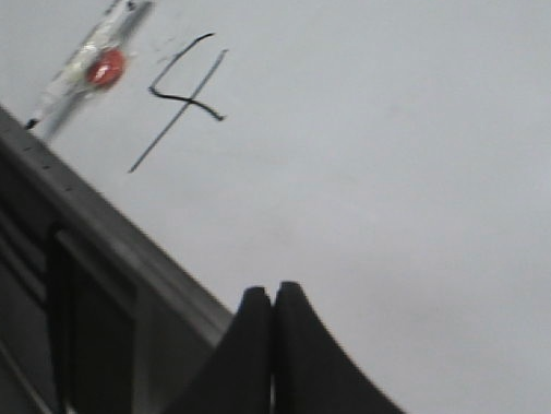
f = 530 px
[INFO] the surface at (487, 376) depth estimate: 21.5 cm
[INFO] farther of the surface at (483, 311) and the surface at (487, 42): the surface at (487, 42)
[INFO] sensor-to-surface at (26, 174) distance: 37.1 cm
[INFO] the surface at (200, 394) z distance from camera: 7.5 cm
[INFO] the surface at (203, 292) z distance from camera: 27.5 cm
